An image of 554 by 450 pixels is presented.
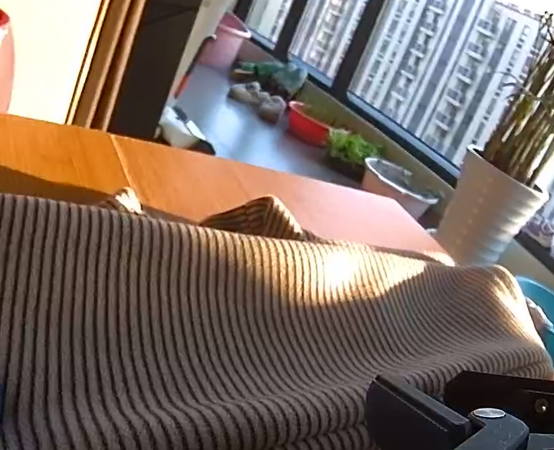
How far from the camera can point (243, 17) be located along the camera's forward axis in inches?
154.55

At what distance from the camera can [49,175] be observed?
298mm

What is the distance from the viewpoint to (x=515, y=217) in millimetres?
1787

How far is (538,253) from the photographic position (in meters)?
1.983

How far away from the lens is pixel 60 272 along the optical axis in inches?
6.24

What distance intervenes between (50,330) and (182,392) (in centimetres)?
4.1

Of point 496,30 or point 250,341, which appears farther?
point 496,30

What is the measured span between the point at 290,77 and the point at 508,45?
1.319 meters

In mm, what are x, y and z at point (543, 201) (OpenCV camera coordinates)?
(893, -81, 1763)

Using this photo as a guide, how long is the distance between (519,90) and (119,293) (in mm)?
1936

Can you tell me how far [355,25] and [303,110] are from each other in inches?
25.57

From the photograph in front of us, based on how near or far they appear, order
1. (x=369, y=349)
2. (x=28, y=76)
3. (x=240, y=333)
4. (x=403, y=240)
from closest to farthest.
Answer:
1. (x=240, y=333)
2. (x=369, y=349)
3. (x=403, y=240)
4. (x=28, y=76)

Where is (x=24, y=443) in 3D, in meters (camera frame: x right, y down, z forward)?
(-0.059, 0.053, 0.120)

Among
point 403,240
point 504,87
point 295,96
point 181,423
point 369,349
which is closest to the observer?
point 181,423

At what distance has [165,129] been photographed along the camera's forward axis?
180.3cm

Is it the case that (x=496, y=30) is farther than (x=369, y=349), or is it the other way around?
(x=496, y=30)

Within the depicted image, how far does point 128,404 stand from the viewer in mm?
142

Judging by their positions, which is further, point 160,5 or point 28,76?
point 160,5

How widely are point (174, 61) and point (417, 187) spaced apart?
1.305m

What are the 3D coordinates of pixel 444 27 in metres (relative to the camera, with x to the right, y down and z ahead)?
(0.831, -0.938, 2.582)

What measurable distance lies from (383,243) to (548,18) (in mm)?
1780

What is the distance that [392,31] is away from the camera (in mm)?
2844

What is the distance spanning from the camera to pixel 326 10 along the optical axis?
3.268 metres
